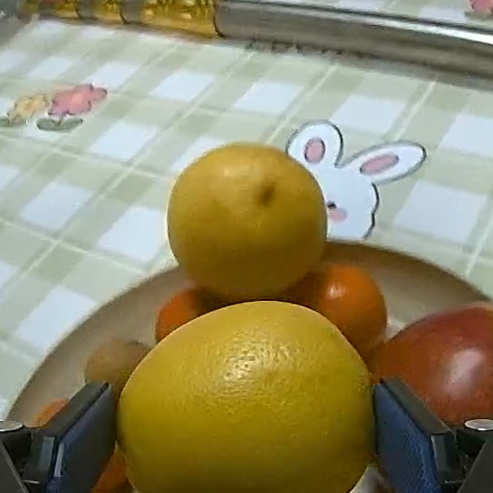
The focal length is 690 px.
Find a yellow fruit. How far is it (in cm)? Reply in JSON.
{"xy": [247, 414], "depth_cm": 12.2}
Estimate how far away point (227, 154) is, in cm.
23.2
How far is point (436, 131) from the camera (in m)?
0.35
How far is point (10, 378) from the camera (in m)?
0.29
